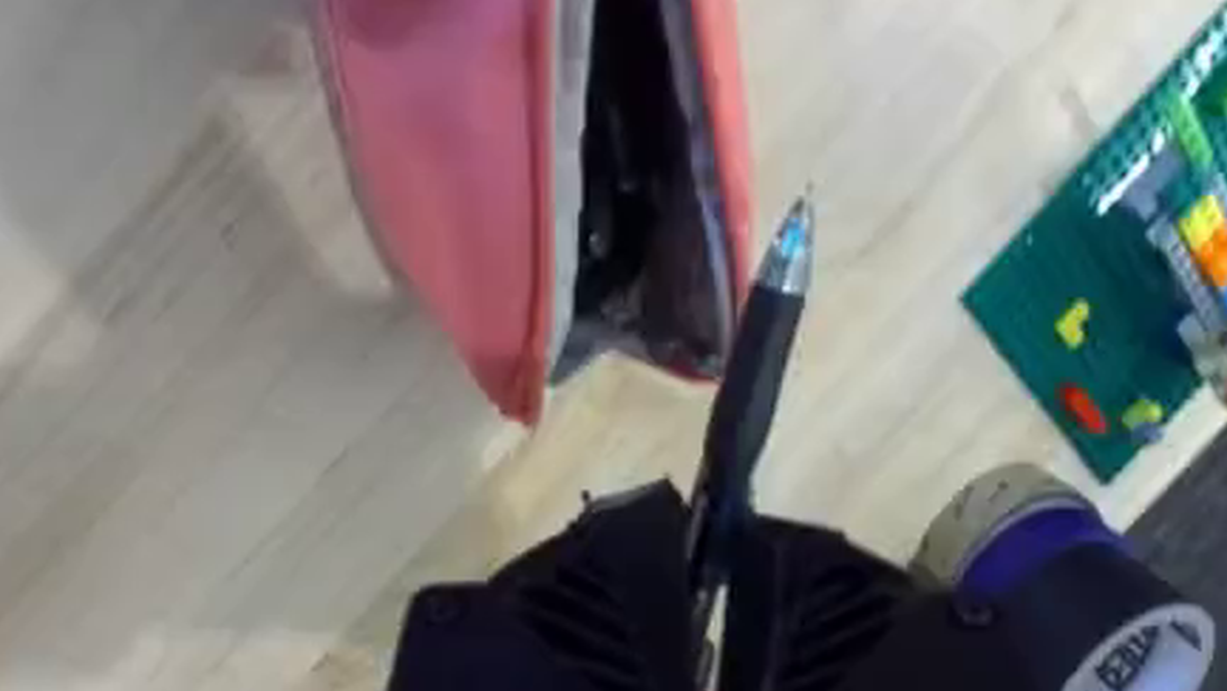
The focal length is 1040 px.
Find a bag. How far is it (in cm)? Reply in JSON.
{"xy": [531, 83], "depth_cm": 22.7}
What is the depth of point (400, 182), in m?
0.25
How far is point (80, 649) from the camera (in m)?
0.33
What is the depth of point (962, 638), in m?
0.16
